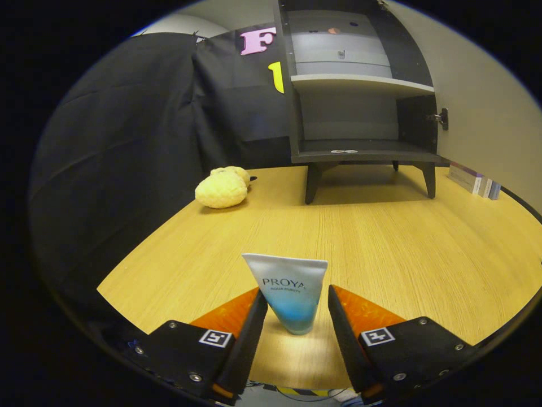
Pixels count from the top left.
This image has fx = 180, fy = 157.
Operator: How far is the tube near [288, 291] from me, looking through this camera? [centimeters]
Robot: 11
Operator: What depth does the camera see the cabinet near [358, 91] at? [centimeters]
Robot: 36
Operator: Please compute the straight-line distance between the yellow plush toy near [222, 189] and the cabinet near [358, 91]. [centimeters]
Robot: 45
